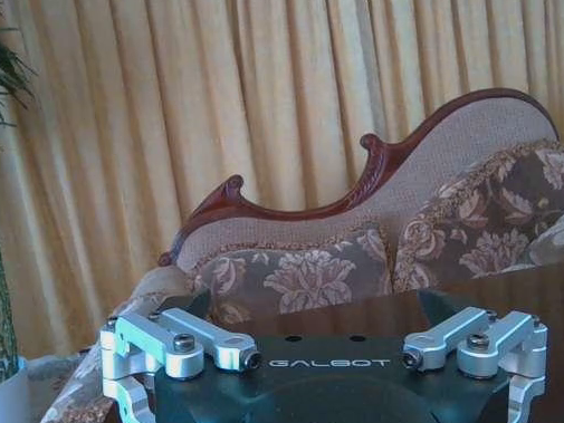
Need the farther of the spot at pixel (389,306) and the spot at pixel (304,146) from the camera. The spot at pixel (304,146).
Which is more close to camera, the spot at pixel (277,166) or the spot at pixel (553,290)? The spot at pixel (553,290).
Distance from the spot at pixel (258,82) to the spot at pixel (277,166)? About 0.44 metres.
